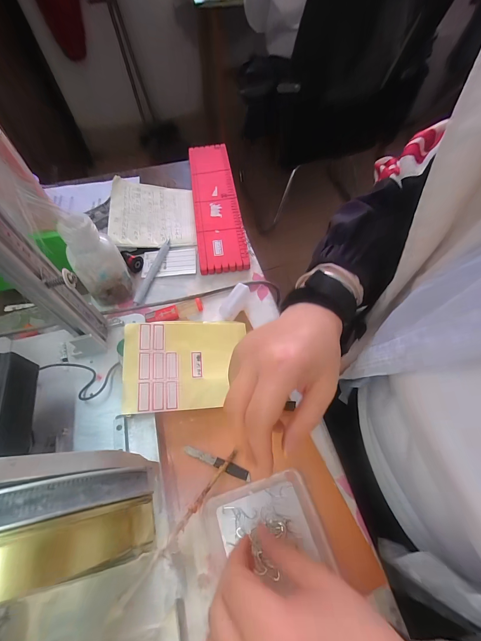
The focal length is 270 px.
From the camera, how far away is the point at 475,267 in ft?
0.57

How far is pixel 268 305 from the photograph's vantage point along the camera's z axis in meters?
0.41

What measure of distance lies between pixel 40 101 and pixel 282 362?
1.68 metres

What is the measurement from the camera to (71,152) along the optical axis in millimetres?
1535

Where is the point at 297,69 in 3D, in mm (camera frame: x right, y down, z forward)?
(172, -759, 835)

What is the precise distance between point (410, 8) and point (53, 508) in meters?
1.24

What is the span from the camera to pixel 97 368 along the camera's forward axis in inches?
13.37

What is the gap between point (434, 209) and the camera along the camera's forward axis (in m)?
0.20

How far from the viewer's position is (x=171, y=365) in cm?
32.0

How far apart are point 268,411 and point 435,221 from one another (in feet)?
0.60

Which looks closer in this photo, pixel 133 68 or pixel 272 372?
pixel 272 372

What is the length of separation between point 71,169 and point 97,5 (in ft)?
3.00

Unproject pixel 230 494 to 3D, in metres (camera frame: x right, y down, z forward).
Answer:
(-0.011, 0.185, 0.282)

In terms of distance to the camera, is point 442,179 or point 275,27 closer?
point 442,179

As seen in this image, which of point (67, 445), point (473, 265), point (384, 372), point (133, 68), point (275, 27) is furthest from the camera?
point (133, 68)

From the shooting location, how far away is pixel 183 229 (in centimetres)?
48.0

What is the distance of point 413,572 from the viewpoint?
0.26 m

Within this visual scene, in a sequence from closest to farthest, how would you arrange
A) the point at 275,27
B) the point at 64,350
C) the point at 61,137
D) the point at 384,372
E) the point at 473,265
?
the point at 473,265 → the point at 384,372 → the point at 64,350 → the point at 275,27 → the point at 61,137

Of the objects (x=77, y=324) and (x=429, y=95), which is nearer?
(x=77, y=324)

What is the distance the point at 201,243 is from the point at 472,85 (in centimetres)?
35.1

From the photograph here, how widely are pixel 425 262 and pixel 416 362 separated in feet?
0.27

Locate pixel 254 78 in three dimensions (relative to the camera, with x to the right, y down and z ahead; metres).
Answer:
(0.042, -0.739, 0.840)

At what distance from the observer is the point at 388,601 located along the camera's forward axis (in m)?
0.24
